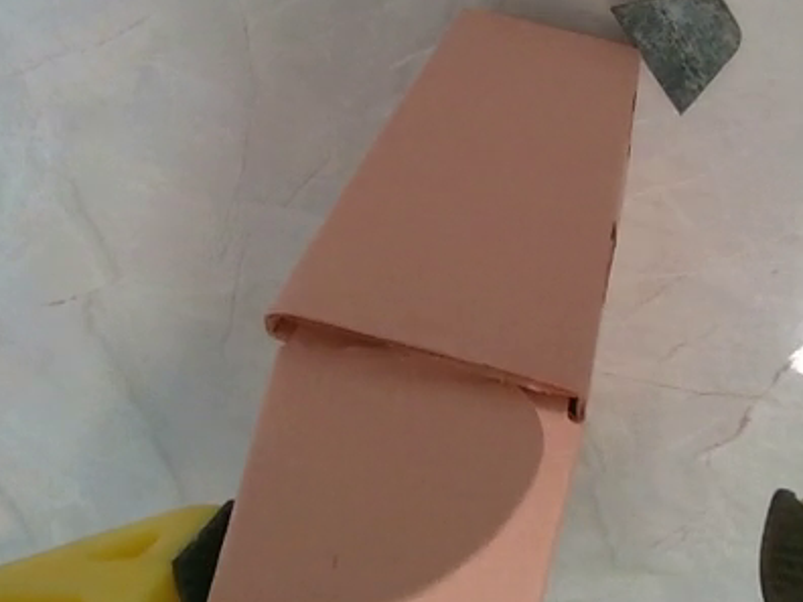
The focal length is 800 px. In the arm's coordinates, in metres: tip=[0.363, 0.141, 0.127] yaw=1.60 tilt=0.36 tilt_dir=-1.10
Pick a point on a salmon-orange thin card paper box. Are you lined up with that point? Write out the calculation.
Salmon-orange thin card paper box: at (378, 590)
Spot straight below the gripper: (664, 120)
Offset right in the image ≈ -0.008 m
Offset up in the image ≈ 0.010 m (as if seen from straight overhead; perspective puts the point's pixel below the landing spot)
Image right, in the arm's axes = (cos(yaw), sin(yaw)) = (cos(1.60), sin(1.60)) = (-0.029, 1.000)
Image up, in the arm's axes = (-sin(yaw), cos(yaw)) = (-1.000, -0.029)
Move = offset right × image right + offset up × image up = -0.008 × (-0.029, 1.000) + 0.010 × (-1.000, -0.029) = (-0.010, -0.008) m
New position = tip + move = (0.363, 0.141) + (-0.010, -0.008) = (0.353, 0.133) m
Distance to move = √((-0.010)² + (-0.008)²) = 0.013 m
Lined up (within 0.02 m)? 0.013 < 0.02, so yes
